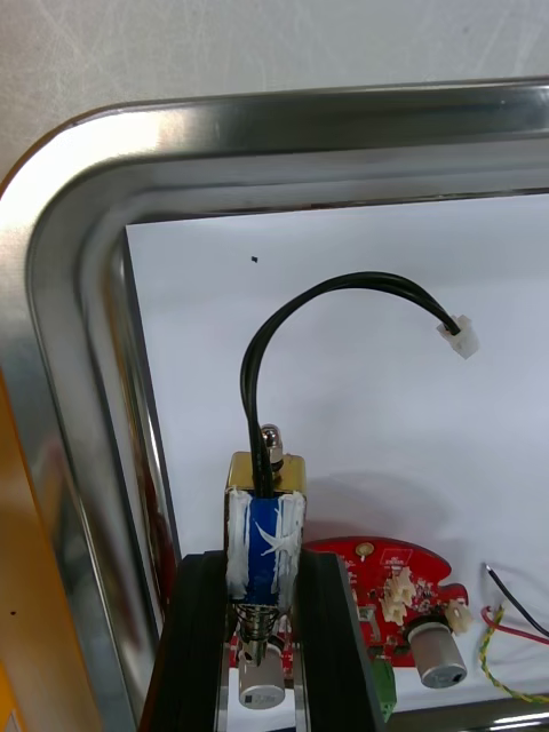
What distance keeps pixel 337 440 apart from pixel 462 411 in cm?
4.2

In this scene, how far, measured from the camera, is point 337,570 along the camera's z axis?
0.093 meters

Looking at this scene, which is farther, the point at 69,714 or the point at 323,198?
the point at 69,714

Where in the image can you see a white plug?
[459, 337]

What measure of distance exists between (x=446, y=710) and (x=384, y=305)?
185 mm

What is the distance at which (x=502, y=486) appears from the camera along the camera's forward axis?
157 mm

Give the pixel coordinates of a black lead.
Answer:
(332, 287)

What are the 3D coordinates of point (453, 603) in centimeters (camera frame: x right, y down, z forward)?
(6.7, 8.8, 15.7)

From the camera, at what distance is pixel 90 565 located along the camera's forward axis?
0.121 meters

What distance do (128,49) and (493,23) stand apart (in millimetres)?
93

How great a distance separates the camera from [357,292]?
131mm

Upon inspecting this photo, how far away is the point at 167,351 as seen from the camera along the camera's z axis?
132 millimetres

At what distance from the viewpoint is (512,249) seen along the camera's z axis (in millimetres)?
131

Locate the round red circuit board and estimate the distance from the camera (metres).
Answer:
[429, 561], 0.147 metres

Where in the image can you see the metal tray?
[68,344]

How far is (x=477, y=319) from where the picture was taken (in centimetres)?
13.7

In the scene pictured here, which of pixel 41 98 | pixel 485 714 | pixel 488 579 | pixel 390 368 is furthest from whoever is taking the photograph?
pixel 485 714

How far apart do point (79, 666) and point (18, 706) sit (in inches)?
1.24

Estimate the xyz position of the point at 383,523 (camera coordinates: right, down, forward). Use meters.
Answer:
(0.042, 0.059, 0.158)

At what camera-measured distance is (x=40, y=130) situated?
4.50 inches

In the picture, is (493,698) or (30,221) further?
(493,698)
